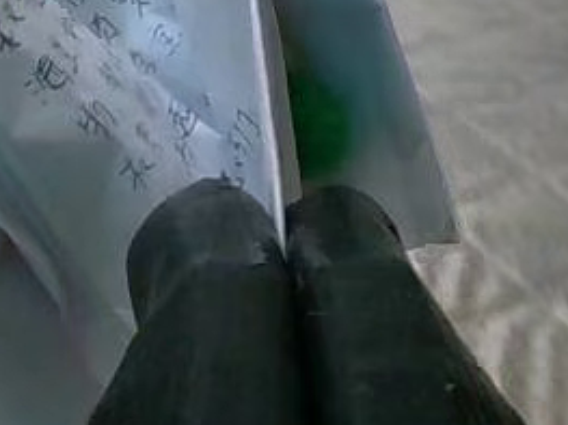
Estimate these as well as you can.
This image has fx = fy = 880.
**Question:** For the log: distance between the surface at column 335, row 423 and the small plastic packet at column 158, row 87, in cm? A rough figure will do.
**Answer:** Just about 8 cm.

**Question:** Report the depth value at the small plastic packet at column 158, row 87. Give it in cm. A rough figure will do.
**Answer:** Approximately 13 cm.

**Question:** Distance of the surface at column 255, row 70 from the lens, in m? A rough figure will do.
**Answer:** It's roughly 0.12 m from the lens.

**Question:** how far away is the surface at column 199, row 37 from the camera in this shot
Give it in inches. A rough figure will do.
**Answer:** About 5 in.

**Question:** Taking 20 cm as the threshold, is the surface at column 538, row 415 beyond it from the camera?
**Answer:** Yes.

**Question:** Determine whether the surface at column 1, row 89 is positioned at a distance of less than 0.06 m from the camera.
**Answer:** No.

